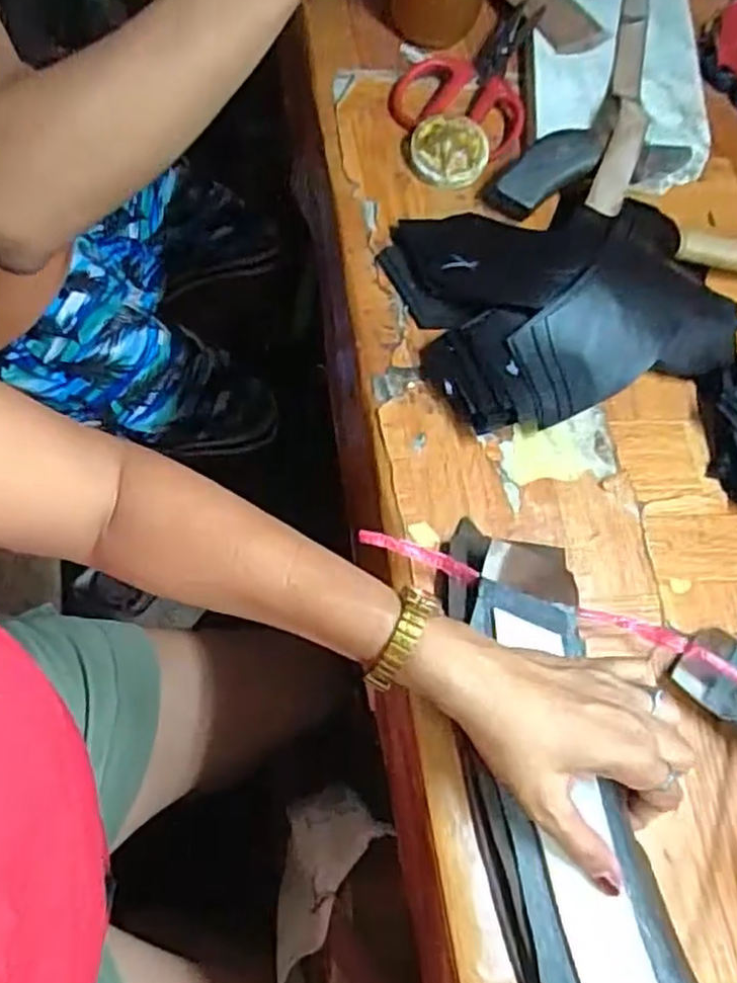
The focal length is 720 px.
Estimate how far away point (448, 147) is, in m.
0.542
